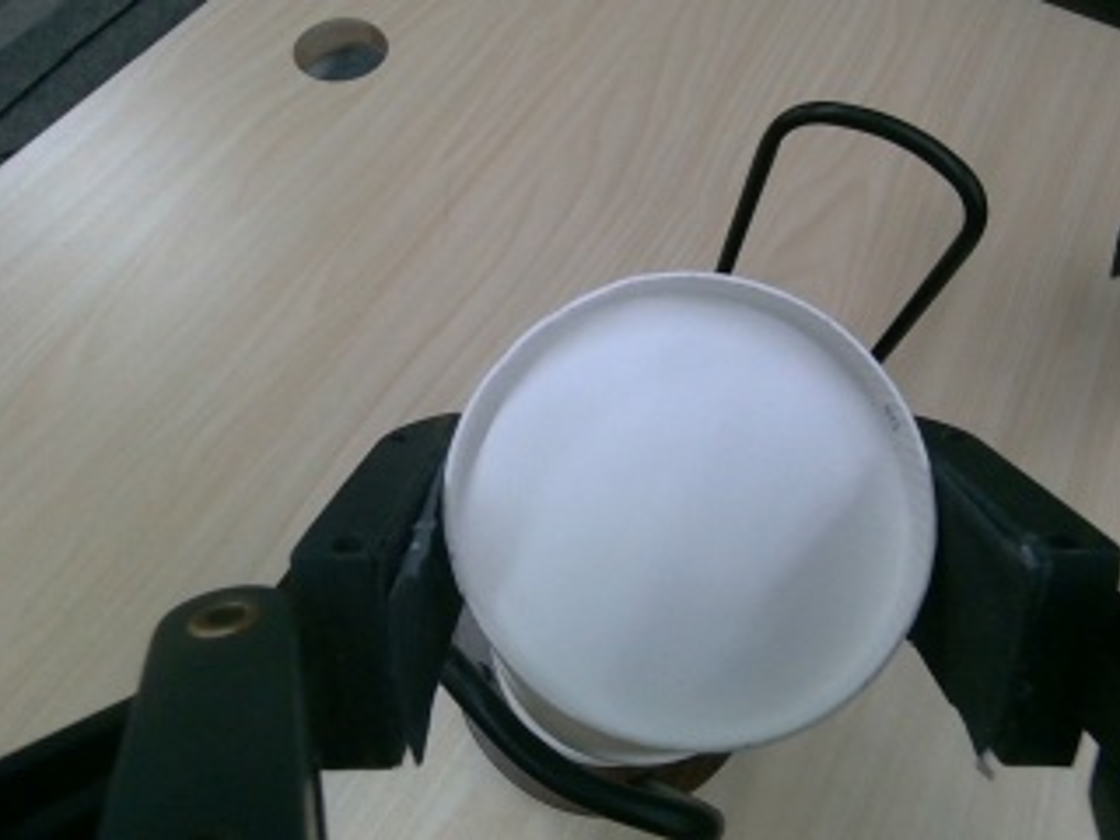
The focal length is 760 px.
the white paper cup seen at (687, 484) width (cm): 5.2
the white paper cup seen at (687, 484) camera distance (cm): 8.3
